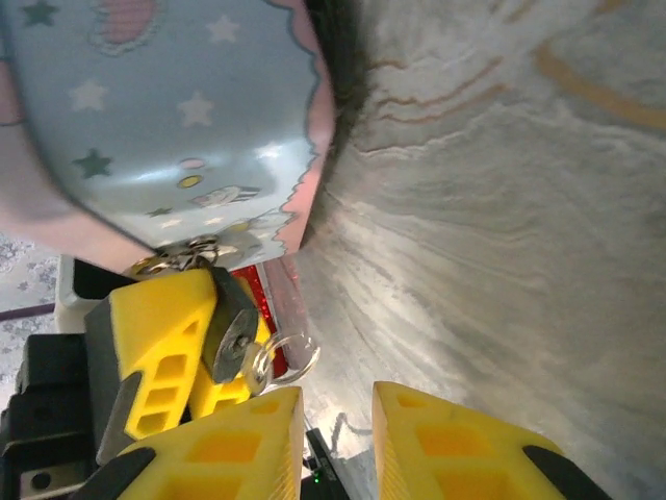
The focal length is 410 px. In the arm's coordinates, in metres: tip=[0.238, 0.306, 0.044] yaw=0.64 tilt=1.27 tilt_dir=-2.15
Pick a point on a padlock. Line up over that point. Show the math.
Padlock: pixel (236, 331)
Spot straight below the gripper: (445, 367)
Error right in the picture ≈ -0.045 m
Error up in the picture ≈ -0.024 m (measured in the arm's xy plane; from this camera angle, the point appears above the landing spot)
Picture right, in the arm's axes = (cos(yaw), sin(yaw)) = (cos(0.64), sin(0.64)) = (0.802, 0.597)
Picture up, in the arm's axes = (-sin(yaw), cos(yaw)) = (-0.597, 0.802)
Move = error right × picture right + error up × picture up = -0.045 × (0.802, 0.597) + (-0.024) × (-0.597, 0.802) = (-0.022, -0.046) m
Goal = tip + move = (0.238, 0.306) + (-0.022, -0.046) = (0.216, 0.260) m
Length of the move = √((-0.022)² + (-0.046)²) = 0.051 m
Already lined up (within 0.02 m)? 0.051 ≥ 0.02, so no
